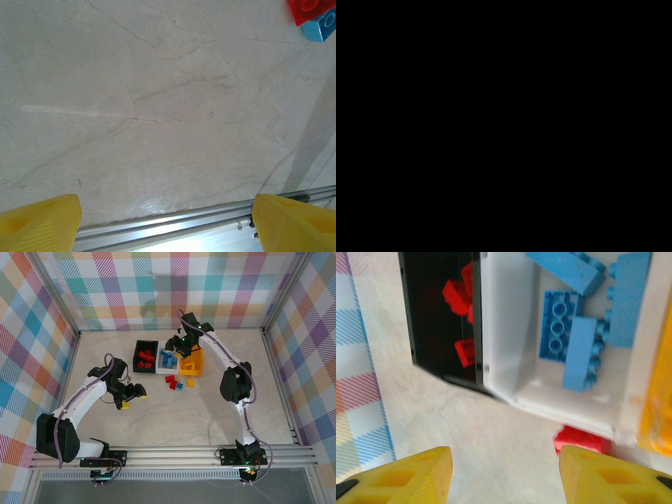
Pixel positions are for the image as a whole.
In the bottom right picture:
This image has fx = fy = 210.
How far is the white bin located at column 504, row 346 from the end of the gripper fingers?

4.5 in.

